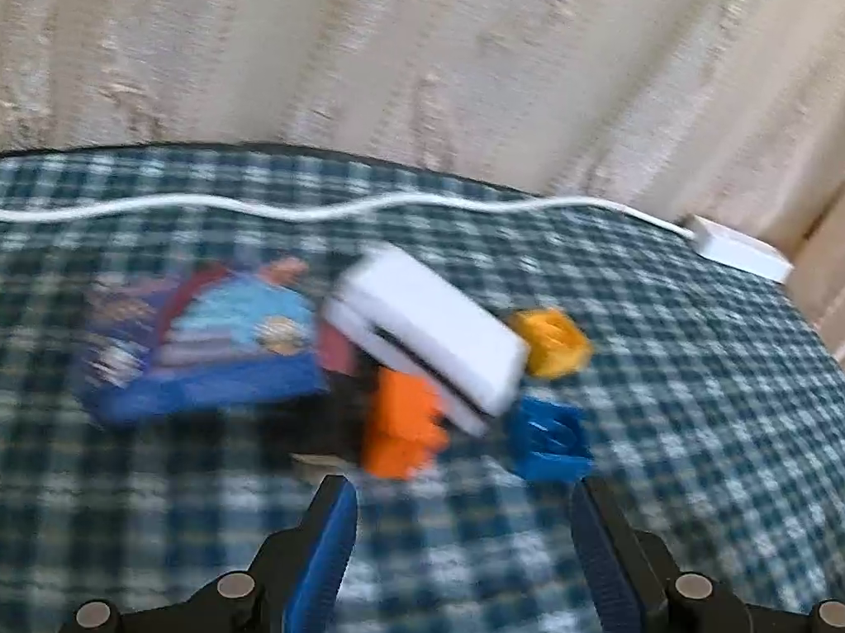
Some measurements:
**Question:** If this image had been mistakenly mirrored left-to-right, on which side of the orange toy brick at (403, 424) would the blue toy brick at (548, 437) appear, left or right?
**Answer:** left

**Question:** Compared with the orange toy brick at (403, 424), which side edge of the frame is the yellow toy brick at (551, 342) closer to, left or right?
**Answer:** right

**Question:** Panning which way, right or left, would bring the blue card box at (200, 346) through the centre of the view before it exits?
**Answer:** left

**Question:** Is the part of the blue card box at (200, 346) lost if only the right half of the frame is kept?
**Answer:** yes

